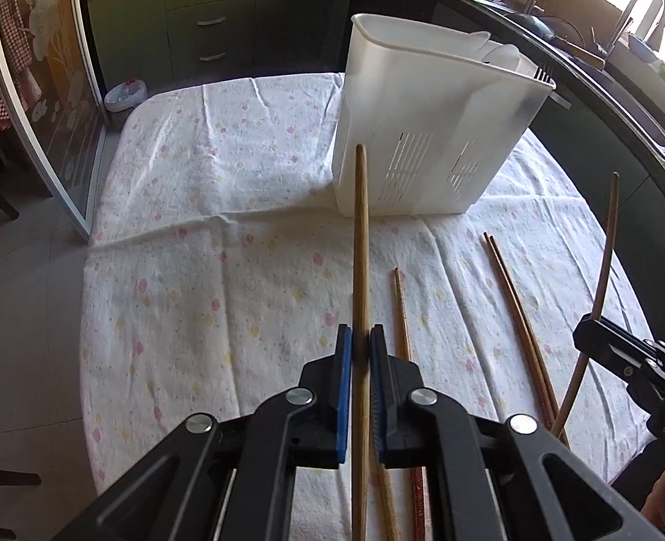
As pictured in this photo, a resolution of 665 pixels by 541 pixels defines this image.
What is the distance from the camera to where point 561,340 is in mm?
238

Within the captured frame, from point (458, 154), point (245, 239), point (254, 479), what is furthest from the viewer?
point (245, 239)

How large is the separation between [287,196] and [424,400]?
23.1cm

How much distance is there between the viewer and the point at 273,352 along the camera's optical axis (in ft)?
0.70

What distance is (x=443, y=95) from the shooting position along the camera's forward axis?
0.16m

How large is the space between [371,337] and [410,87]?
0.14 metres

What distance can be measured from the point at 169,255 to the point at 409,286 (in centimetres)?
19.6

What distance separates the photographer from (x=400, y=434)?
72 mm

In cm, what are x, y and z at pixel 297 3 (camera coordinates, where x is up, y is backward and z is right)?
(141.7, -126.3, -22.4)

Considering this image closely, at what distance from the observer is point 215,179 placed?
0.28 meters

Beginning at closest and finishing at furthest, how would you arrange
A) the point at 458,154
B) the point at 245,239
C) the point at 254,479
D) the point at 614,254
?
the point at 254,479 → the point at 458,154 → the point at 245,239 → the point at 614,254

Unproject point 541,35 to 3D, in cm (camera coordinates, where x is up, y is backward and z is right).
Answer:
(70.4, -60.3, 61.0)

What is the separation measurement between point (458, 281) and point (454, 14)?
0.92 metres

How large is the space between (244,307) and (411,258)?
0.457 ft

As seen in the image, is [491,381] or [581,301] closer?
[491,381]

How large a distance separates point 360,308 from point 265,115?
301 mm

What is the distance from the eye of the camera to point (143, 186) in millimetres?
269

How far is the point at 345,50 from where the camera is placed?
4.417 feet

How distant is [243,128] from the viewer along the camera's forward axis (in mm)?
320

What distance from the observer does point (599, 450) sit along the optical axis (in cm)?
18.3

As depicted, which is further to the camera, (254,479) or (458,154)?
(458,154)

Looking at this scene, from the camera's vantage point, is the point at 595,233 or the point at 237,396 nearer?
the point at 237,396

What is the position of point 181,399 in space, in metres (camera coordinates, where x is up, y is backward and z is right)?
(-0.088, -0.187, -0.103)
